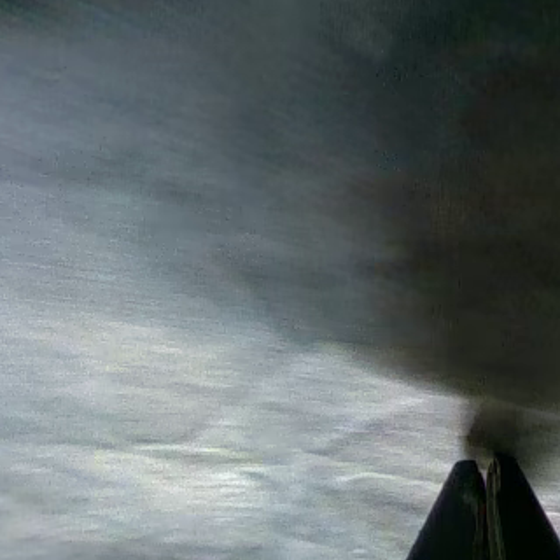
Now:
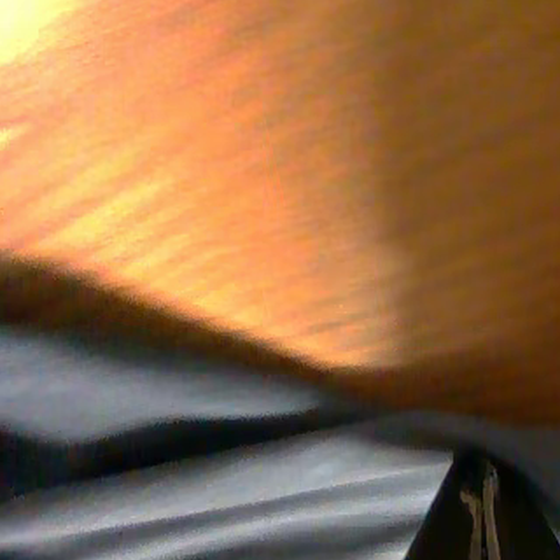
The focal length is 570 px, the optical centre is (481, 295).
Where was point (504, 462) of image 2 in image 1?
on the gripper
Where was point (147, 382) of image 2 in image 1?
out of view
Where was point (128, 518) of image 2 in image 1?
out of view
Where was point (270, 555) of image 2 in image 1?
out of view
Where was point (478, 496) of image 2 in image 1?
on the gripper
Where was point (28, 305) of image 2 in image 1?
out of view
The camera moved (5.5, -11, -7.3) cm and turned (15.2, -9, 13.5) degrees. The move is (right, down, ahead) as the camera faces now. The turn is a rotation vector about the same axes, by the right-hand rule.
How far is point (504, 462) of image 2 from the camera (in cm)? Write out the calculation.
Same point in image 1: it moves with the camera, so can't triangulate
Depth: about 9.0 cm
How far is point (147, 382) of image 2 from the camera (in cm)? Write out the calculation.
Same point in image 1: out of view, so can't triangulate
Depth: about 10.7 cm
